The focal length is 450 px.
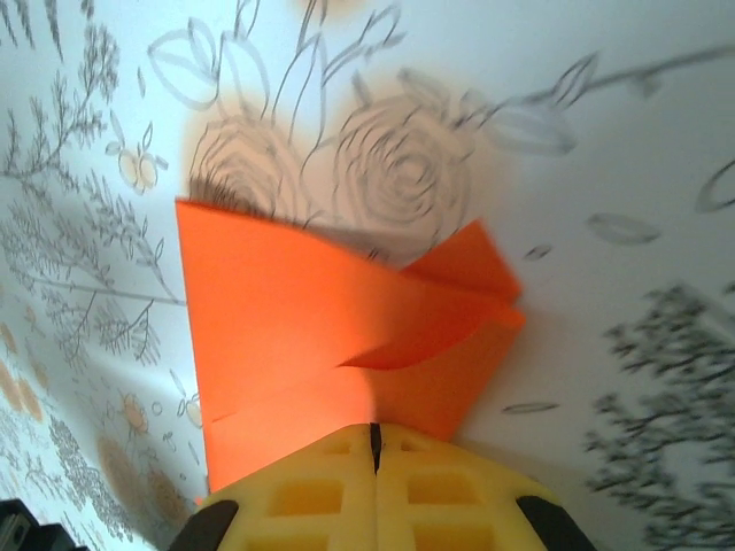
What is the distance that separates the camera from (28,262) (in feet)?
0.642

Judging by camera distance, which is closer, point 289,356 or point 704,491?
point 704,491

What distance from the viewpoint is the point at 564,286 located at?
0.210 ft

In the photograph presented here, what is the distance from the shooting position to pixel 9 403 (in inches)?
11.68

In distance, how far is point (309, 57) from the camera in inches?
3.09

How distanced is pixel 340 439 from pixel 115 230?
10.4cm

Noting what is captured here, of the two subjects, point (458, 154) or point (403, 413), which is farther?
point (403, 413)

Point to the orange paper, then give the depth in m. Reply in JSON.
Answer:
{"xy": [310, 311], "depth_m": 0.096}

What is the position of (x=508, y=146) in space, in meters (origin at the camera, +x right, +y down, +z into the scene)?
(0.019, -0.018, 0.063)

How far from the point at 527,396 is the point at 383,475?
0.026 metres

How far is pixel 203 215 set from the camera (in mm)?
107

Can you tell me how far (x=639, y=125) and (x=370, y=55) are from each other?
41mm

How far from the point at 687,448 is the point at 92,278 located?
6.92 inches

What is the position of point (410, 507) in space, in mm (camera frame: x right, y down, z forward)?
(5, 32, 60)

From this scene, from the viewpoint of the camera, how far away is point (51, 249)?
0.176 meters

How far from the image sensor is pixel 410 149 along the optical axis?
0.237 feet

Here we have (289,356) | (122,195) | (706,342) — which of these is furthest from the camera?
(122,195)

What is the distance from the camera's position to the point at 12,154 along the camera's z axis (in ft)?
0.564
